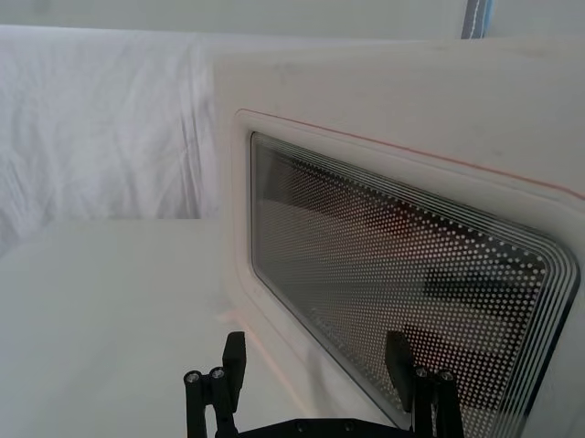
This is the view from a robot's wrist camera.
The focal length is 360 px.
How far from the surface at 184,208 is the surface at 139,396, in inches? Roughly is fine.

18 in

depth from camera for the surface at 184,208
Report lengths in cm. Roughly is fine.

70 cm

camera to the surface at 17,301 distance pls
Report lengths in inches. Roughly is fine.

16 in

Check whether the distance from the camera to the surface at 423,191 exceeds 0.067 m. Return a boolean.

True

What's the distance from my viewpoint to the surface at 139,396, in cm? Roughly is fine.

29 cm

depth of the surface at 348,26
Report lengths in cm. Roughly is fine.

80 cm

